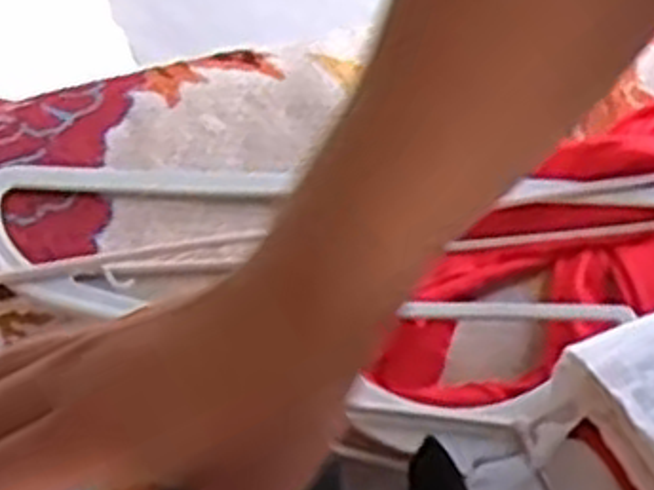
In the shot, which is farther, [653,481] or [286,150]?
[286,150]

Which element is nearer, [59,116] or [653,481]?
[653,481]

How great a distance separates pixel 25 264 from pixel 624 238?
257 mm

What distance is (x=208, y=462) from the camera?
0.34 m

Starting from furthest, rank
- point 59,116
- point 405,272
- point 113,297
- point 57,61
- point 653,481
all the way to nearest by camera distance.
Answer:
point 57,61
point 59,116
point 113,297
point 653,481
point 405,272

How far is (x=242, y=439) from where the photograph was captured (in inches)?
13.21

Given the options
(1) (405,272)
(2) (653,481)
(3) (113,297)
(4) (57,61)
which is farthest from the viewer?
(4) (57,61)

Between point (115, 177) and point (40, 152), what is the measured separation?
0.126 ft

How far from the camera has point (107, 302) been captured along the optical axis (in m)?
0.51

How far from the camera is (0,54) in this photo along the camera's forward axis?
3.786 feet

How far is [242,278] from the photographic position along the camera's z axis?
341mm

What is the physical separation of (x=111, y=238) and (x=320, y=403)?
0.21 meters

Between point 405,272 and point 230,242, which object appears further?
point 230,242

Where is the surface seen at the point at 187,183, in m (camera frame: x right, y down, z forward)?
(-0.061, -0.028, 0.537)

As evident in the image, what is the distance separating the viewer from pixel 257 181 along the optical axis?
536 millimetres

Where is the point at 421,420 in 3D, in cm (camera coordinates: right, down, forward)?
(3.6, 6.7, 47.0)

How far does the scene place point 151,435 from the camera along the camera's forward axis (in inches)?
13.22

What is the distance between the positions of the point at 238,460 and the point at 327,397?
0.095ft

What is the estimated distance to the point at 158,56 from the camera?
45.46 inches

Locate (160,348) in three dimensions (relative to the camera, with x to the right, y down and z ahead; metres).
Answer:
(-0.045, 0.028, 0.342)

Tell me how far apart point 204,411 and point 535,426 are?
0.17 meters

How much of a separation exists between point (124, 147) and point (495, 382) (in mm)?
195

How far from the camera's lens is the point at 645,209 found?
21.02 inches
